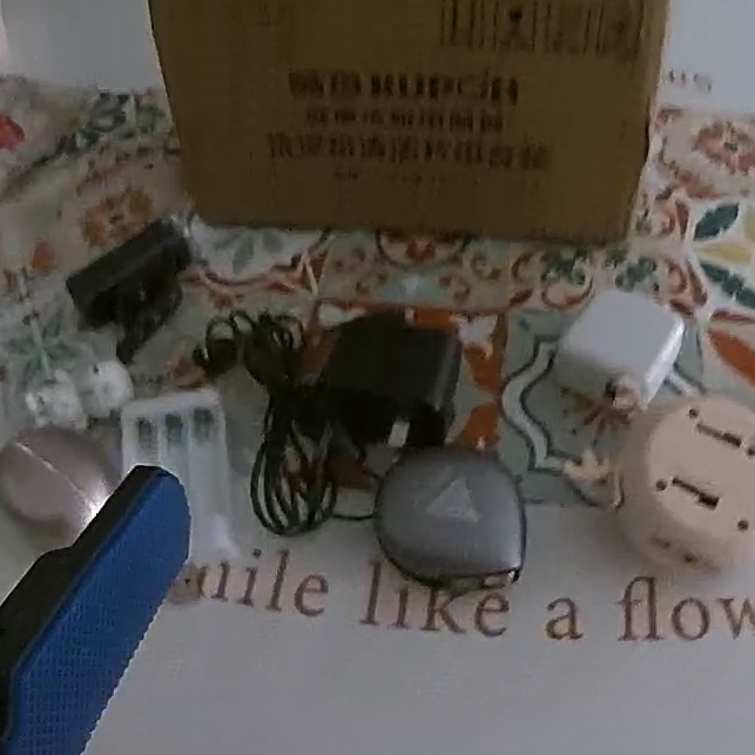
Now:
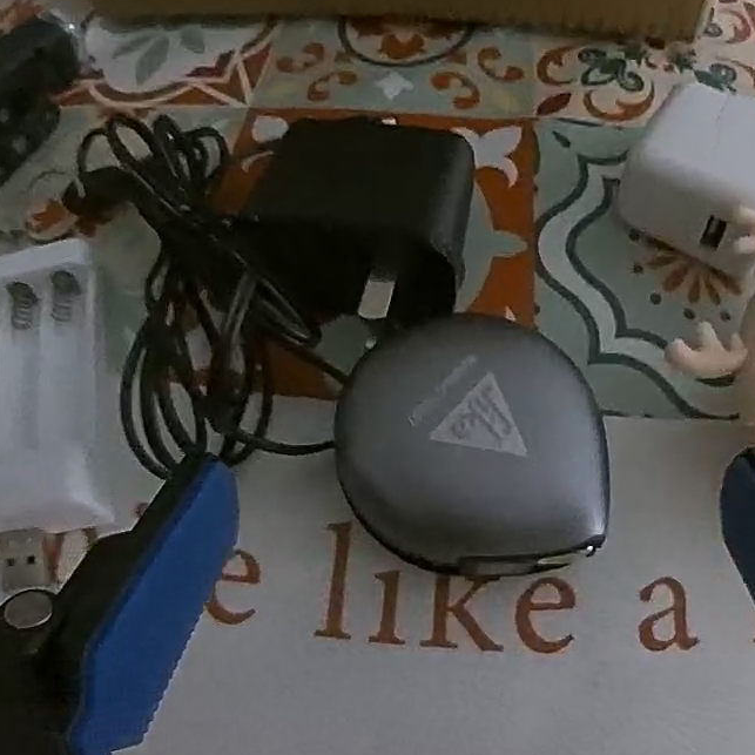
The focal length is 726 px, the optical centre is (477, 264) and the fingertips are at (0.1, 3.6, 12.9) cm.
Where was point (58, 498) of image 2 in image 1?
[208, 545]
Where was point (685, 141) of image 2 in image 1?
[592, 333]
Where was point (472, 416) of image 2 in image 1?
[449, 500]
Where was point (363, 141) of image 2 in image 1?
[387, 338]
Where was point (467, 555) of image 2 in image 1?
[443, 574]
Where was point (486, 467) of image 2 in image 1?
[455, 530]
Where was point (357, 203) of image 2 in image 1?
[383, 379]
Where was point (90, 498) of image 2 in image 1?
[229, 545]
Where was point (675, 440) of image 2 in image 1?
[577, 519]
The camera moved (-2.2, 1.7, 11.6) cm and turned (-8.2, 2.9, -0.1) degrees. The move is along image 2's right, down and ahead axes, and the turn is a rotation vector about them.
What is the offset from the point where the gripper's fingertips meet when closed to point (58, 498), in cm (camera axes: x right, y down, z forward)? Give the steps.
Match in image 1: (208, 545)
Lens distortion: too large to triangulate
Estimated depth: about 13.0 cm
Right of the camera: about -8.9 cm
Down from the camera: about 5.0 cm
Offset = (right, down, depth) - fingertips = (-8.9, 5.0, 13.0) - (0.1, 3.6, 12.9) = (-9.0, 1.4, 0.1) cm
Is that point where the fingertips would close? no
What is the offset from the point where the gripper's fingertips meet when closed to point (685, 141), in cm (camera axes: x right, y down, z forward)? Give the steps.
Match in image 1: (592, 333)
Lens distortion: small
Without the rotation = (592, 333) rotated by (8.2, -2.9, 0.1) degrees = (554, 229)
Parallax in x = 554 - 685 = -131 px
Pixels from centre = 554 - 477 = 77 px
Depth = (focal length * move right - pixels from centre * move ahead) / parallax = (726 * (-2.2) - 77 * 11.6) / (-131) = (-1597.2 - 893.2) / (-131) = -2490.4 / (-131) = 19.0 cm
Right of the camera: about 5.7 cm
Down from the camera: about -3.4 cm
Offset = (right, down, depth) - fingertips = (5.7, -3.4, 19.0) - (0.1, 3.6, 12.9) = (5.6, -7.0, 6.1) cm
Is that point where the fingertips would close? no
